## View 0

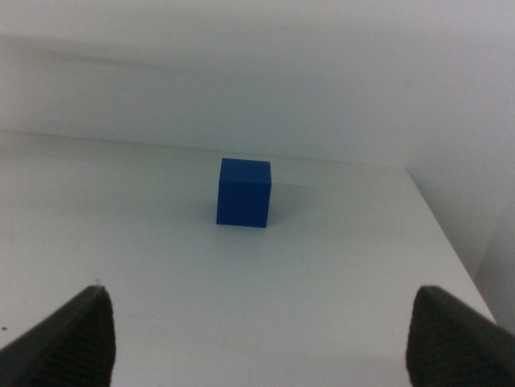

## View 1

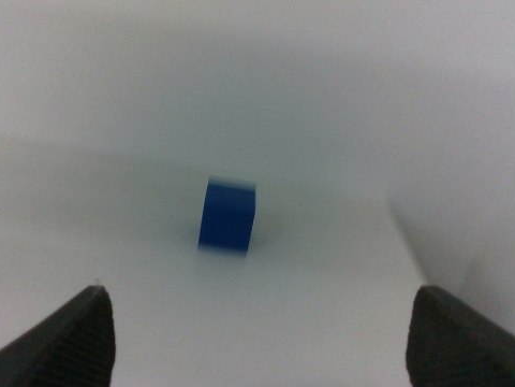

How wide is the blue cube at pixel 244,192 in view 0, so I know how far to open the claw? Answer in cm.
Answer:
5.0 cm
